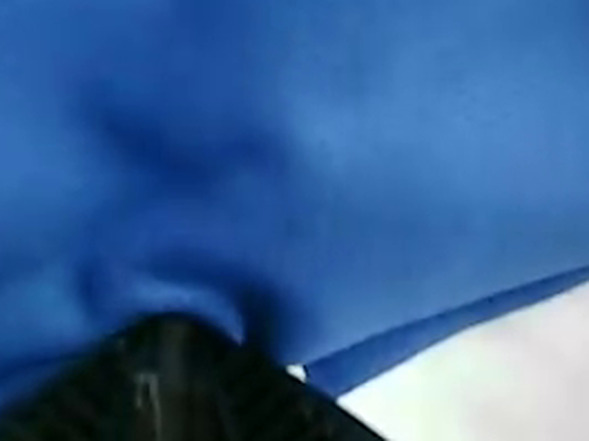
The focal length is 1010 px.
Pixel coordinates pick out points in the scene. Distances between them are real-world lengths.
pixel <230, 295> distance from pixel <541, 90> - 46 mm
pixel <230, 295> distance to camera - 128 mm
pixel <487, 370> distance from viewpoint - 134 mm
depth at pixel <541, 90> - 124 mm
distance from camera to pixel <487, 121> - 124 mm
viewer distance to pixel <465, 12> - 122 mm
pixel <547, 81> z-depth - 124 mm
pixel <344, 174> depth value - 124 mm
